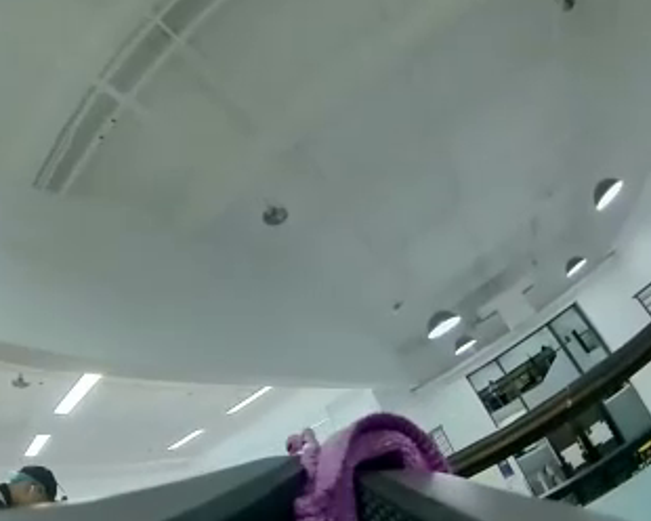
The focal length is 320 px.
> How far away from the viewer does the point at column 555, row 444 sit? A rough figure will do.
5.3 meters.
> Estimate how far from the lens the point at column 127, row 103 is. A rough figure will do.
1.8 meters.
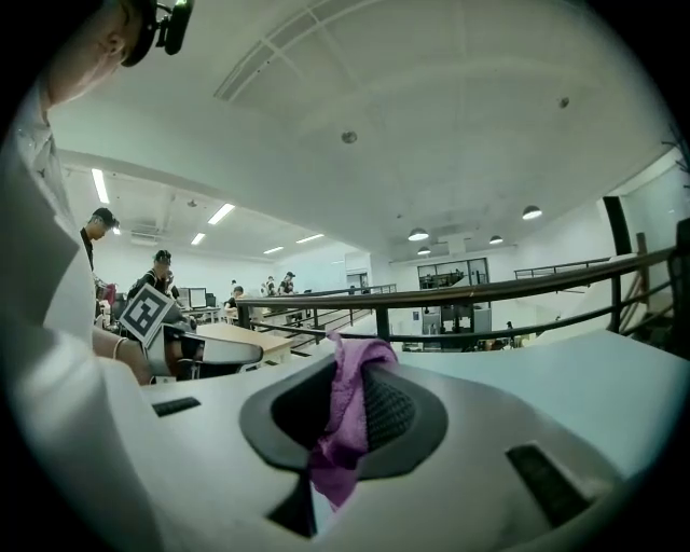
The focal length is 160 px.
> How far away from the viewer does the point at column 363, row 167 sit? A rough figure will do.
2.9 meters.
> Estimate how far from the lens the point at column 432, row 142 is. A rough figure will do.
2.3 meters.
